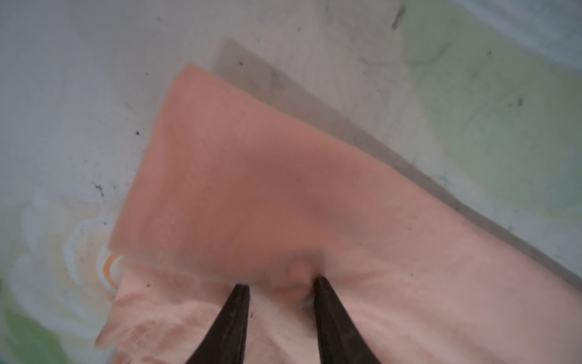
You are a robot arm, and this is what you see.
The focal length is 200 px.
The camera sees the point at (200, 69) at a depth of 3.0 inches.
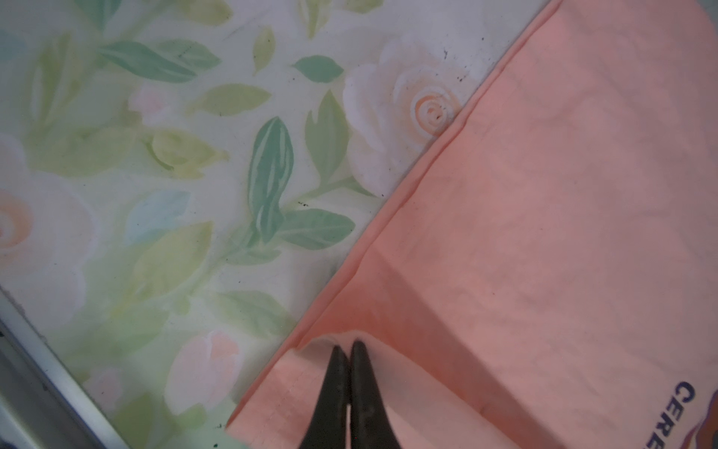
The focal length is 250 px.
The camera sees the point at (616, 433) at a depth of 6.6 inches.
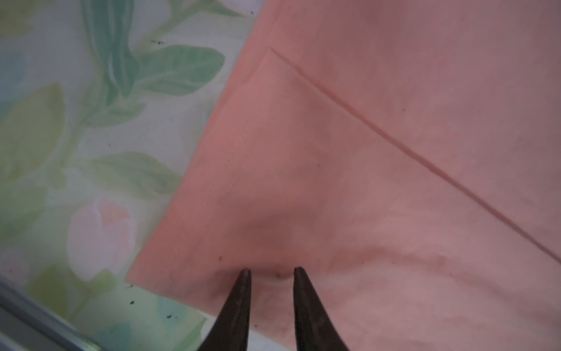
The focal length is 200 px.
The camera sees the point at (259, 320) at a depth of 4.4 inches.
